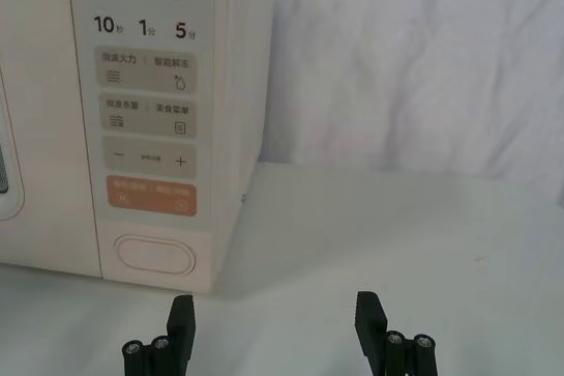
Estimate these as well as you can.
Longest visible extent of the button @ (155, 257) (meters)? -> Roughly 0.056 m
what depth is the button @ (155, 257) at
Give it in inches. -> Roughly 11.0 in
